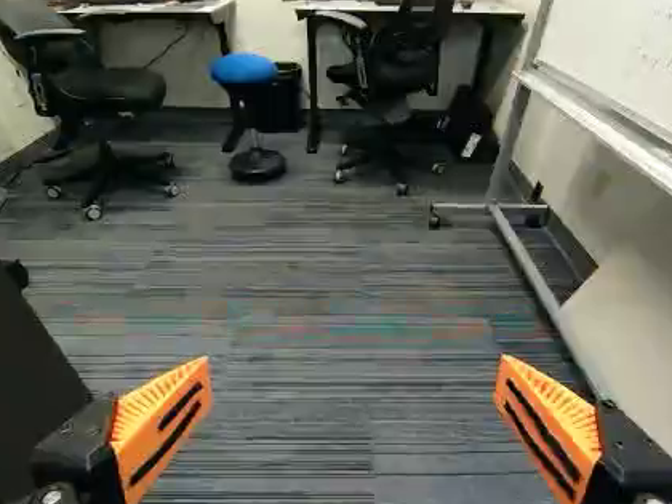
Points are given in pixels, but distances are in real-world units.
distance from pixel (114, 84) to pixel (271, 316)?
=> 1.28 metres
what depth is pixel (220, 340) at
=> 1.27 metres
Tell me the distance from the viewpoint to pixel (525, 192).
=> 2.01 metres
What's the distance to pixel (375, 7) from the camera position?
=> 2.18 metres
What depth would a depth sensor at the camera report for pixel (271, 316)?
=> 1.36 metres
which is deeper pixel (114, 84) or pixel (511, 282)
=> pixel (114, 84)
